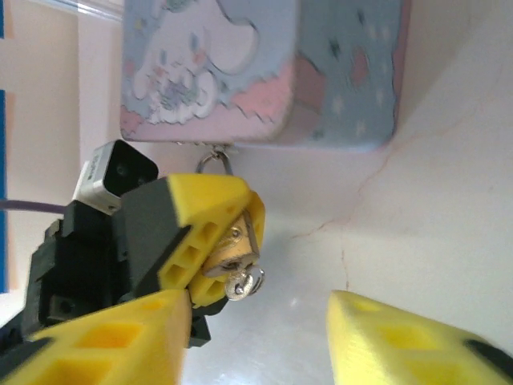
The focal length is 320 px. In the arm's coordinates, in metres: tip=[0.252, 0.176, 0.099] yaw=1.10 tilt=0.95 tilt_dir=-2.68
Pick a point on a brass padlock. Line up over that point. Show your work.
Brass padlock: at (236, 250)
Going straight down, the gripper lands at: (390, 269)
Gap right in the picture ~ -0.046 m
Gap up in the picture ~ 0.009 m
Picture right, in the arm's axes = (cos(yaw), sin(yaw)) = (cos(1.10), sin(1.10)) = (0.454, 0.891)
Picture up, in the arm's axes = (-sin(yaw), cos(yaw)) = (-0.891, 0.454)
Move = gap right * picture right + gap up * picture up = -0.046 * (0.454, 0.891) + 0.009 * (-0.891, 0.454) = (-0.029, -0.037) m
Target = tip + move = (0.252, 0.176) + (-0.029, -0.037) = (0.223, 0.139) m
Length of the move = sqrt((-0.029)**2 + (-0.037)**2) = 0.047 m
Lined up before moving (within 0.02 m)? 0.047 >= 0.02, so no
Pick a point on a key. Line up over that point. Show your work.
Key: at (244, 281)
Going straight down, the gripper lands at: (390, 269)
Gap right in the picture ~ -0.044 m
Gap up in the picture ~ -0.006 m
Picture right, in the arm's axes = (cos(yaw), sin(yaw)) = (cos(1.10), sin(1.10)) = (0.454, 0.891)
Picture up, in the arm's axes = (-sin(yaw), cos(yaw)) = (-0.891, 0.454)
Move = gap right * picture right + gap up * picture up = -0.044 * (0.454, 0.891) + (-0.006) * (-0.891, 0.454) = (-0.015, -0.042) m
Target = tip + move = (0.252, 0.176) + (-0.015, -0.042) = (0.237, 0.134) m
Length of the move = sqrt((-0.015)**2 + (-0.042)**2) = 0.045 m
Lined up before moving (within 0.02 m)? 0.045 >= 0.02, so no
